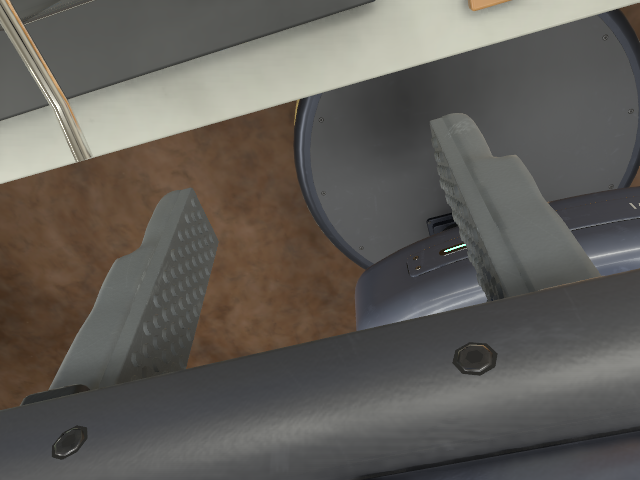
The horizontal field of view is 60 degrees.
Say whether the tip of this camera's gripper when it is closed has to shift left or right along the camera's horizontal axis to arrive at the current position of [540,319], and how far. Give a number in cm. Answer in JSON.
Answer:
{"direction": "right", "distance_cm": 2.6}

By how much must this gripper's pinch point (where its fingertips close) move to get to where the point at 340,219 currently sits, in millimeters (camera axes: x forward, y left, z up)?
(819, -37, 21)

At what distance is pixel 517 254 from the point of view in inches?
3.57

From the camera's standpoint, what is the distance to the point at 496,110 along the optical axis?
2.846 feet

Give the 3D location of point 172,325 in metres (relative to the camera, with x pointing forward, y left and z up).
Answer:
(0.122, 0.033, -0.019)

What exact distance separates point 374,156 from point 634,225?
0.584 meters

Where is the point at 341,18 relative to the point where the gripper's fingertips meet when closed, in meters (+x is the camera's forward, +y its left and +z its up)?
(0.116, -0.011, 0.094)

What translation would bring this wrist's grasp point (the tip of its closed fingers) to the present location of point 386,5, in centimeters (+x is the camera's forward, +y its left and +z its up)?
(11.3, -3.3, 9.9)

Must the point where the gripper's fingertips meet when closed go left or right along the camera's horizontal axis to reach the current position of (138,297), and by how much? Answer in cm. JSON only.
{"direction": "left", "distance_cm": 3.7}

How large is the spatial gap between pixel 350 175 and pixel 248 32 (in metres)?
0.675

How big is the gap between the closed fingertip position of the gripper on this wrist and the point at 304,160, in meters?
0.773

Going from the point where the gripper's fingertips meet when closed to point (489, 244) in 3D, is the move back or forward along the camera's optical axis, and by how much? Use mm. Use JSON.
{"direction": "back", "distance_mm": 59}

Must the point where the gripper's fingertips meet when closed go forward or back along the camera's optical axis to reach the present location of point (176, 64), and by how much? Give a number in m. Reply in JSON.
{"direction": "forward", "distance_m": 0.115}

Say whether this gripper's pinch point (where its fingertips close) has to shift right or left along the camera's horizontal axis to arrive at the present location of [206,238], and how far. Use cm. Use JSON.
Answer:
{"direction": "left", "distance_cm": 3.1}

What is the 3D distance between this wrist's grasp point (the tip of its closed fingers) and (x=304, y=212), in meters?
1.104

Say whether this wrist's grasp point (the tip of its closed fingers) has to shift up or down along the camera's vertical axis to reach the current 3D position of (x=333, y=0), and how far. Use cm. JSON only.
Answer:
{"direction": "up", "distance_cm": 9.4}

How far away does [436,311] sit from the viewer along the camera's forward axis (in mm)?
368

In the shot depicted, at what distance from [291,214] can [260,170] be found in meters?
0.127

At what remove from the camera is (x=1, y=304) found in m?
1.413

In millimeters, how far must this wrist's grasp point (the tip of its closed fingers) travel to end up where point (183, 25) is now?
149
